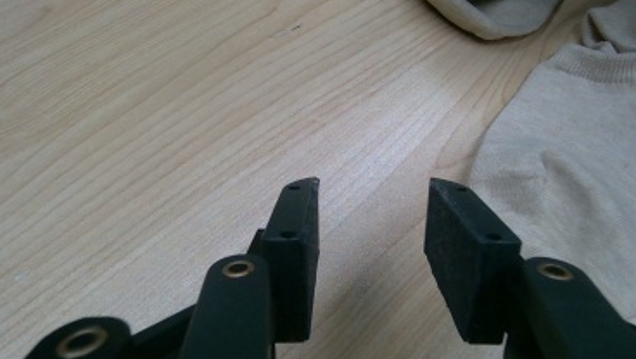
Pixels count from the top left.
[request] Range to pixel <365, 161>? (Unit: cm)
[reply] 15.3
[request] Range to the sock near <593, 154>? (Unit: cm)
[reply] 14.3
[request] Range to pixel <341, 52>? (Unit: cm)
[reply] 18.6
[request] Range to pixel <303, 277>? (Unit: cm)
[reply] 7.5
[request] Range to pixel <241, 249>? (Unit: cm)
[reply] 13.7
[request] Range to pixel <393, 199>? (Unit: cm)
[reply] 14.3
